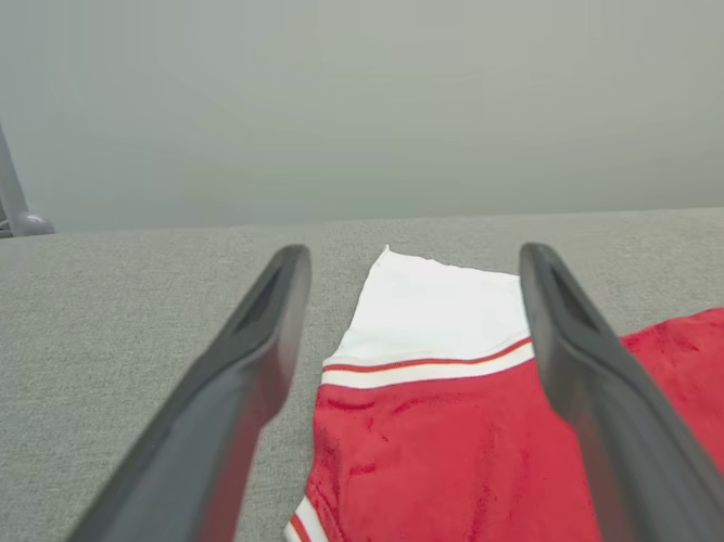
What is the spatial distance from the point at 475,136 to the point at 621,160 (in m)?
0.211

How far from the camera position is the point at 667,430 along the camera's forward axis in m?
0.066

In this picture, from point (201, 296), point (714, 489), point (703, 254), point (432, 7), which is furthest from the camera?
point (432, 7)

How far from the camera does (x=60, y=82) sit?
58.0cm

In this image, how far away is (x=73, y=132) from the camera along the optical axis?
0.617 meters

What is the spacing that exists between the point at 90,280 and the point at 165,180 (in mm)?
322

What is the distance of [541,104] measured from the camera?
62.8 centimetres

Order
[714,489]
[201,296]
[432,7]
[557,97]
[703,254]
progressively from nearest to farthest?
[714,489] < [201,296] < [703,254] < [432,7] < [557,97]

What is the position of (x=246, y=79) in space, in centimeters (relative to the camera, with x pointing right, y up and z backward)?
(-13.0, 21.7, -58.8)

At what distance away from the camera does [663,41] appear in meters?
0.591

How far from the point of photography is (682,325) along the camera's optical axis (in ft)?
0.956

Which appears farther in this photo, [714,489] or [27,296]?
[27,296]

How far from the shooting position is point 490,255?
0.396m

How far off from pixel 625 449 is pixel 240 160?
2.075 feet

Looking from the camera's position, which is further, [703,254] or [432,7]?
[432,7]

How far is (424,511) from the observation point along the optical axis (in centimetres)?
22.9

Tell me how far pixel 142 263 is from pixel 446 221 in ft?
0.784

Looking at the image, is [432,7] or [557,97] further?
[557,97]

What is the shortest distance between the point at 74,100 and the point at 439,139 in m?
0.424

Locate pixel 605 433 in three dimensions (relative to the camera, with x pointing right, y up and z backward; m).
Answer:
(0.032, -0.021, -0.070)

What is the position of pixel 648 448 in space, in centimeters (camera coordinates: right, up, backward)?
(3.5, -2.2, -6.5)

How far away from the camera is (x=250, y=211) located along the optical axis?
0.694m

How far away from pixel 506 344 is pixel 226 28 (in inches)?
17.86
